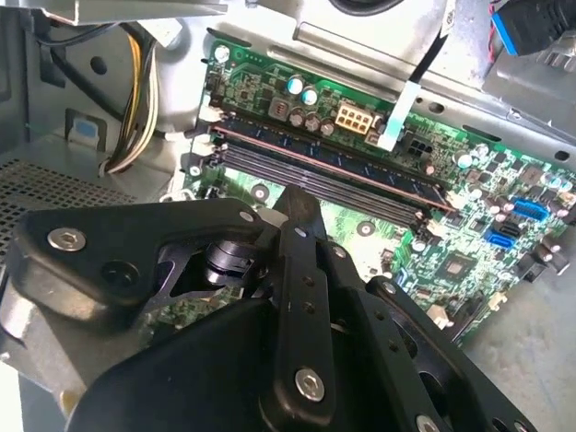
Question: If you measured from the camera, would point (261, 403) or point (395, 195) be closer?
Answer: Point (261, 403).

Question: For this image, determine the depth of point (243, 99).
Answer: Looks like 210 millimetres.

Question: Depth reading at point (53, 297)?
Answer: It's 64 millimetres away.

